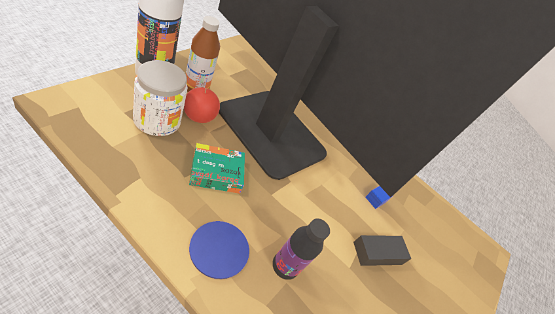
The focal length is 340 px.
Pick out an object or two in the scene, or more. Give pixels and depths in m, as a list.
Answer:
- box (217,169): 0.594 m
- block (377,197): 0.691 m
- jar (159,97): 0.559 m
- coaster (218,250): 0.528 m

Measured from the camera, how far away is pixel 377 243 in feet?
2.015

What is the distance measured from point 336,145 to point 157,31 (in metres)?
0.442

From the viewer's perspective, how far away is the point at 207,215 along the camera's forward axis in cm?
56.3

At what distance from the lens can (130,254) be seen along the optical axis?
3.646 ft

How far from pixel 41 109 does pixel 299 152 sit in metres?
0.474

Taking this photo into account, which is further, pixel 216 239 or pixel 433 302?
pixel 433 302

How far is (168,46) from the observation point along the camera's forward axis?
654 millimetres

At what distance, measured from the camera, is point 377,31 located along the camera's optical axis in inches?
19.23

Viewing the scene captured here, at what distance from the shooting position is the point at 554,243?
1943 millimetres

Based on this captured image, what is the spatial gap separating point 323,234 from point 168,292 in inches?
31.88

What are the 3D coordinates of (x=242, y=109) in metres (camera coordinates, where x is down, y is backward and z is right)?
(-0.103, -0.741, -0.076)

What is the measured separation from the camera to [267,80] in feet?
2.808

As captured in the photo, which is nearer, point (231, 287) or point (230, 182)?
point (231, 287)

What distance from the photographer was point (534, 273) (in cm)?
172.5

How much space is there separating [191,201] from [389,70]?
373 mm

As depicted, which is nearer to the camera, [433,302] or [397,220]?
[433,302]

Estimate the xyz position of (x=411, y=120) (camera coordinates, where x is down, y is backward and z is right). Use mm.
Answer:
(-52, -492, 194)
